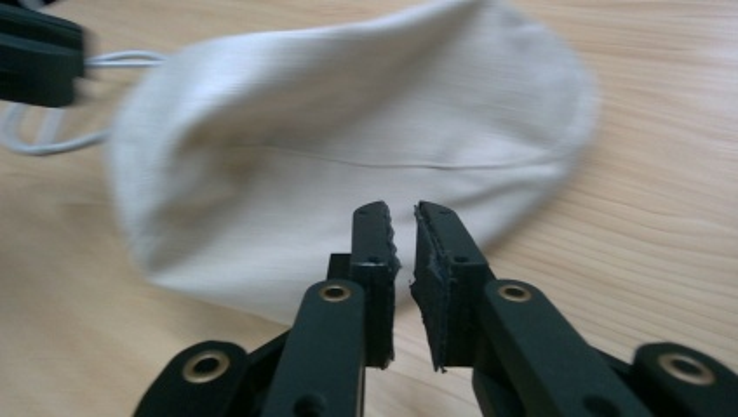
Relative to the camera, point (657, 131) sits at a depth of 21.3 centimetres.
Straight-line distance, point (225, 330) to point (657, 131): 25.3 centimetres.
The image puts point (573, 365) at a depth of 4.9 centimetres.
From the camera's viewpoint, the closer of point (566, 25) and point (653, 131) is point (653, 131).
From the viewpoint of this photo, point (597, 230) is 17.9 centimetres away.
